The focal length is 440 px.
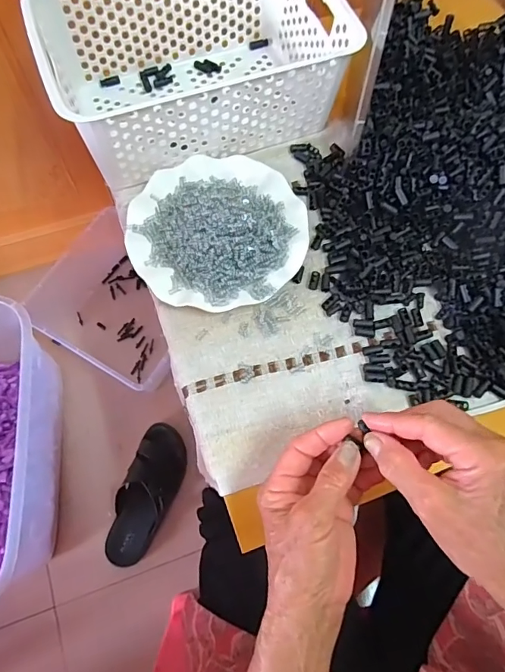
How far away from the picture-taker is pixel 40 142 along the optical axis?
28.20 inches

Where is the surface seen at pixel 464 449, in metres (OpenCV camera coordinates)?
(0.132, 0.071, 0.280)

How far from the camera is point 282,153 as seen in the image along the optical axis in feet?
1.70

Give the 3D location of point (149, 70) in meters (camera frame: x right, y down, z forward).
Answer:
(-0.130, -0.335, 0.551)

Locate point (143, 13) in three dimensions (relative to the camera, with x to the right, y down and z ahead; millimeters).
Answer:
(-126, -373, 504)

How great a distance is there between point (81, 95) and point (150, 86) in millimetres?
85

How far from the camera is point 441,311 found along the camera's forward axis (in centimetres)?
45.1

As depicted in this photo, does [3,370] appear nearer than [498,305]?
No

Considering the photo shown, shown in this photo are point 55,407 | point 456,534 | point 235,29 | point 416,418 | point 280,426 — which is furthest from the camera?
point 55,407

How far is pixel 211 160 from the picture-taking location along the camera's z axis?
48.9 cm

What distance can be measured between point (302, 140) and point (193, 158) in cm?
13.2

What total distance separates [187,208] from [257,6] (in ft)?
1.00

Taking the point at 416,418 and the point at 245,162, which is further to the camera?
the point at 245,162

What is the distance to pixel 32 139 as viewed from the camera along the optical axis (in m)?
0.70

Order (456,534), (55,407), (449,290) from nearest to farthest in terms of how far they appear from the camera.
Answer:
(456,534), (449,290), (55,407)

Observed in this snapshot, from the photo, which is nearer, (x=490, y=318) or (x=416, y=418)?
(x=416, y=418)

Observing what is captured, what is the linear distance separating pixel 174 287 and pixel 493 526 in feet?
1.04

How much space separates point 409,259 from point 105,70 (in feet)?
1.41

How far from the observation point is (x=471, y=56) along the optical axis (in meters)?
0.51

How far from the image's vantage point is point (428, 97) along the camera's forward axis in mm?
489

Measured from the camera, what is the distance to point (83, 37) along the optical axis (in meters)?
0.50

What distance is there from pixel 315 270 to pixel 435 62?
27.8 centimetres

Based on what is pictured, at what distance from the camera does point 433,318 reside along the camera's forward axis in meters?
0.45
